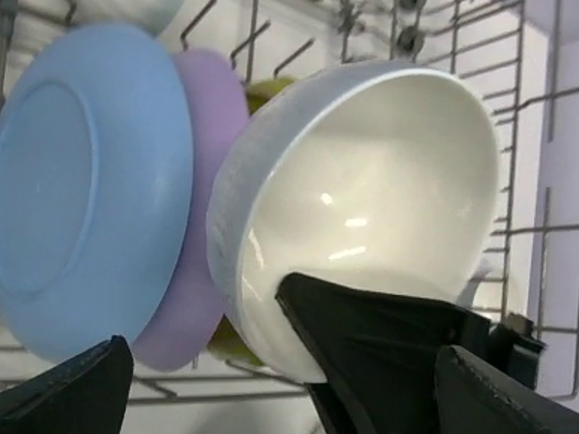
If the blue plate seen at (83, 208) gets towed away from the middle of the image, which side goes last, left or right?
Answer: Right
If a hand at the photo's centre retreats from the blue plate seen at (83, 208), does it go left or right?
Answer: Right
